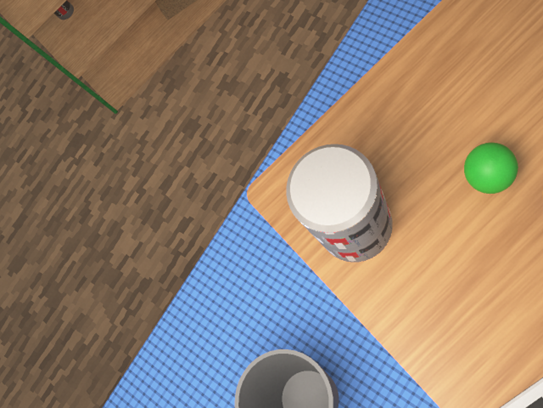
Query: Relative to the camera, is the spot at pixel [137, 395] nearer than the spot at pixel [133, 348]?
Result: Yes.
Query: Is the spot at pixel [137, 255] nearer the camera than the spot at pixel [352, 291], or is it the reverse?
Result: The spot at pixel [352, 291].
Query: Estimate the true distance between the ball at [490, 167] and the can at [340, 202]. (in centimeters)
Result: 14 centimeters.
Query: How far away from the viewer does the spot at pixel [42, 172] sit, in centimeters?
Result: 152 centimeters.
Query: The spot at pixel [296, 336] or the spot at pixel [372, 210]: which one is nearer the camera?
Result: The spot at pixel [372, 210].
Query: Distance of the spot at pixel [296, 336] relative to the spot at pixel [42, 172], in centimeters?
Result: 118 centimeters.
